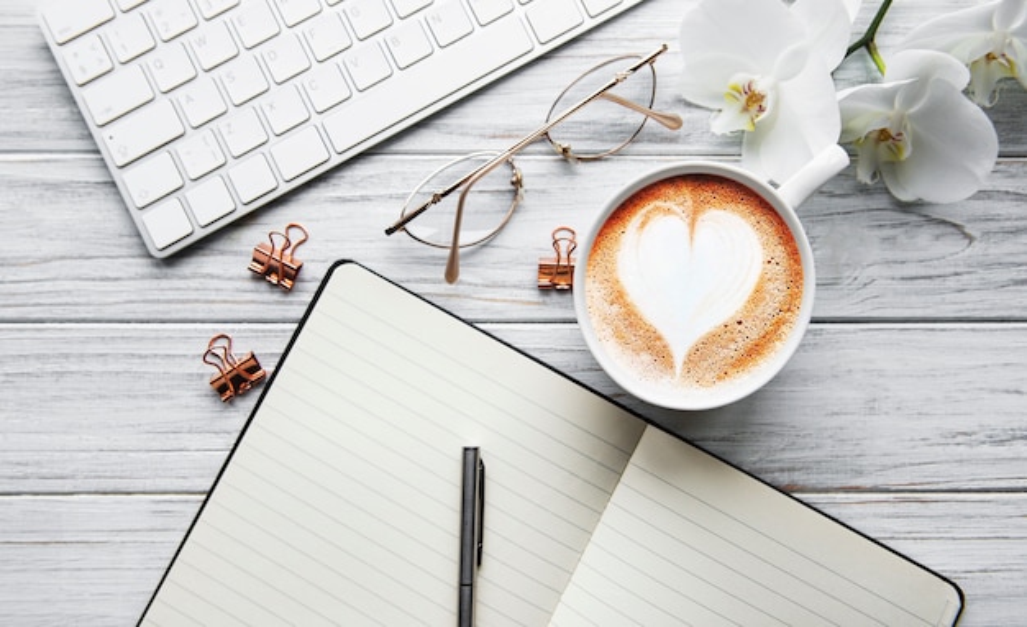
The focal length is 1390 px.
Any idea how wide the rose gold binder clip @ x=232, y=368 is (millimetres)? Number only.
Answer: 21
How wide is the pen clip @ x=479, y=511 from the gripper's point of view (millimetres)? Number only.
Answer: 3
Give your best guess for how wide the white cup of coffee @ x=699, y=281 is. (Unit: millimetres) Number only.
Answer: 88
